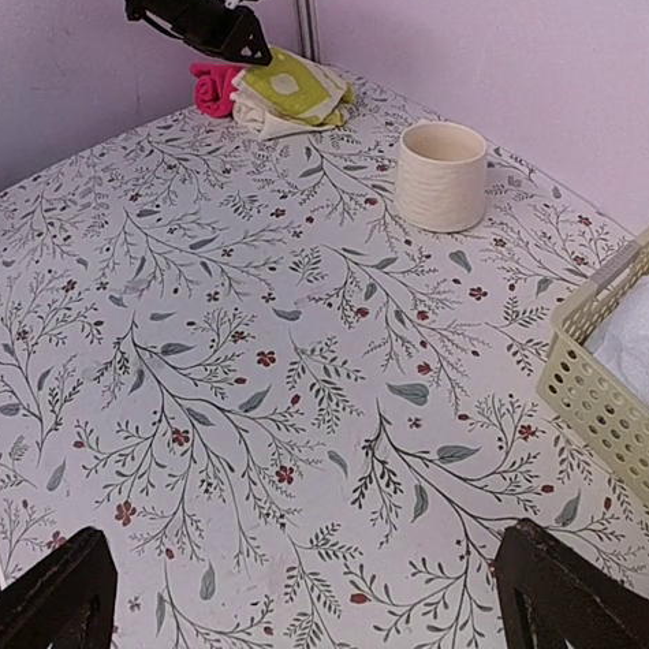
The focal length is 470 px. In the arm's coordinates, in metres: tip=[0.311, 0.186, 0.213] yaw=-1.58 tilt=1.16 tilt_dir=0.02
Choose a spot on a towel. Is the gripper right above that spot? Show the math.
Towel: at (642, 342)
Going straight down, the gripper lands at: (334, 619)
Error right in the picture: about 0.242 m
Error up in the picture: about 0.145 m
Picture right, in the arm's axes = (cos(yaw), sin(yaw)) = (cos(-1.58), sin(-1.58)) = (-0.009, -1.000)
Picture up, in the arm's axes = (-sin(yaw), cos(yaw)) = (1.000, -0.009)
Move = error right * picture right + error up * picture up = 0.242 * (-0.009, -1.000) + 0.145 * (1.000, -0.009) = (0.143, -0.243) m
Goal = tip + move = (0.311, 0.186) + (0.143, -0.243) = (0.454, -0.057) m
Length of the move = sqrt(0.143^2 + (-0.243)^2) = 0.282 m
Lined up (within 0.02 m)? 0.282 >= 0.02, so no
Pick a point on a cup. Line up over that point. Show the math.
Cup: at (426, 167)
Going straight down, the gripper lands at: (334, 619)
Error right in the picture: about 0.113 m
Error up in the picture: about 0.355 m
Picture right, in the arm's axes = (cos(yaw), sin(yaw)) = (cos(-1.58), sin(-1.58)) = (-0.009, -1.000)
Picture up, in the arm's axes = (-sin(yaw), cos(yaw)) = (1.000, -0.009)
Move = error right * picture right + error up * picture up = 0.113 * (-0.009, -1.000) + 0.355 * (1.000, -0.009) = (0.354, -0.116) m
Goal = tip + move = (0.311, 0.186) + (0.354, -0.116) = (0.665, 0.070) m
Length of the move = sqrt(0.354^2 + (-0.116)^2) = 0.373 m
Lined up before moving (within 0.02 m)? 0.373 >= 0.02, so no
